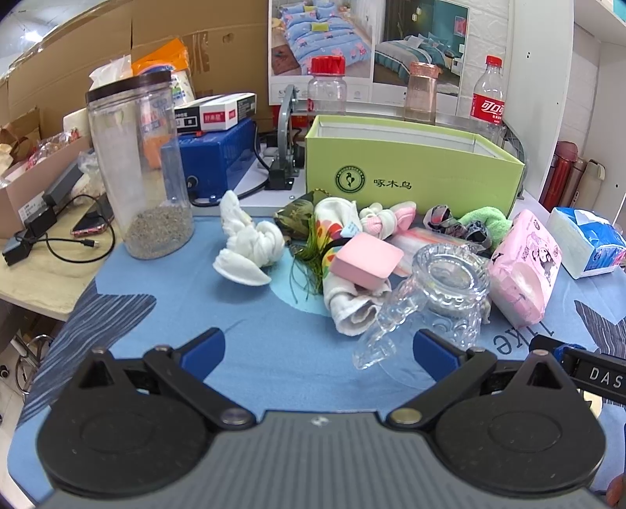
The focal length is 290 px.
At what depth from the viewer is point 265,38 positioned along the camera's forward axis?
1.462ft

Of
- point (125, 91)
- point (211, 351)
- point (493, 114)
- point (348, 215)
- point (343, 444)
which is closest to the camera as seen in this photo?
point (343, 444)

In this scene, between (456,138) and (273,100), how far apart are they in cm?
35.6

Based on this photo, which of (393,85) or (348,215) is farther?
(393,85)

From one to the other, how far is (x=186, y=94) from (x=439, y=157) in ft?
1.58

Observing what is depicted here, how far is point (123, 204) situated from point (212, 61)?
42.0 centimetres

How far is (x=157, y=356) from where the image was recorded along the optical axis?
0.264 ft

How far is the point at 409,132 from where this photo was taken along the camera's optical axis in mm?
427

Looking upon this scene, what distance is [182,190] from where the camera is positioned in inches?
11.60

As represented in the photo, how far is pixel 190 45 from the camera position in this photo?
0.44 meters

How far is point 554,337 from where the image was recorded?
8.44 inches

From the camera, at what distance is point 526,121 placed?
1.439ft

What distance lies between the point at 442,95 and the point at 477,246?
1.406ft

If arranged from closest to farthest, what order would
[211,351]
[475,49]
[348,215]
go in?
[211,351] → [348,215] → [475,49]

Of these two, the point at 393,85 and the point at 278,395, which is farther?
the point at 393,85

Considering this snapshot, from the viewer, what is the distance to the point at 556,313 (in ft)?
0.78

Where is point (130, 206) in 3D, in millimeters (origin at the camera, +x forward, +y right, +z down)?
(252, -199, -55)

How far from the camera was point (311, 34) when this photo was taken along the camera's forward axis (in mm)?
437

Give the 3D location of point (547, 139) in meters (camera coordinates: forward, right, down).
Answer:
(0.386, 0.418, -0.223)

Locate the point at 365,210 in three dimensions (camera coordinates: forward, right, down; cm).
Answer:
(32.0, 4.8, -5.6)

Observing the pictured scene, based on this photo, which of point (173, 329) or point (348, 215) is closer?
point (173, 329)

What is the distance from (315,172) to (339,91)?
199mm

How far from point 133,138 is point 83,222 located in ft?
0.86
